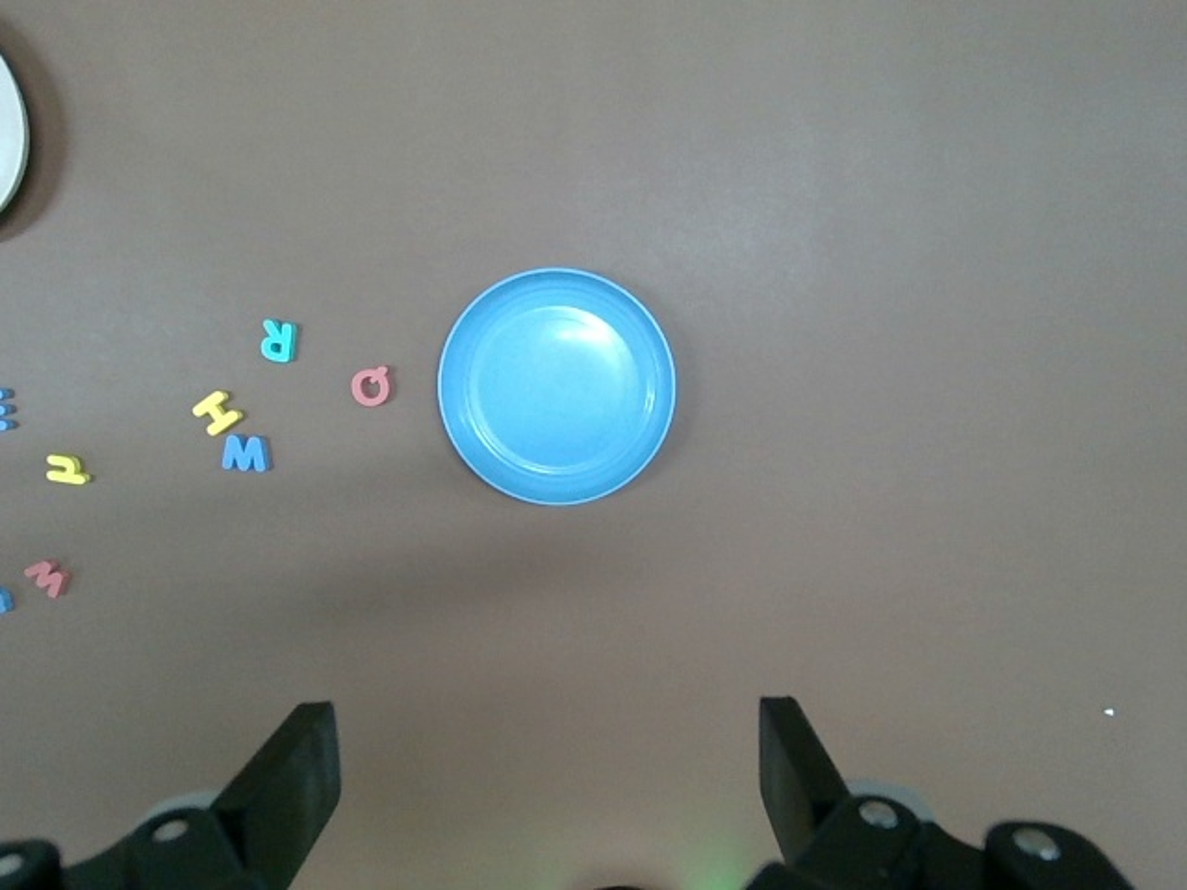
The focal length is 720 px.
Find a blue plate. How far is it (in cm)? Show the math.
Pixel: (559, 371)
Endpoints: (473, 303), (639, 470)
Size in the image = √((639 - 473)² + (470 - 303)²) = 235 px
Actual size ≈ 19.5 cm
Depth = focal length · actual size / size in the image = 720 · 19.5 / 235 = 59.7 cm
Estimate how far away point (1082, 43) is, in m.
0.565
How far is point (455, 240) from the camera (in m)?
0.601
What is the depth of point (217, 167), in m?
0.597
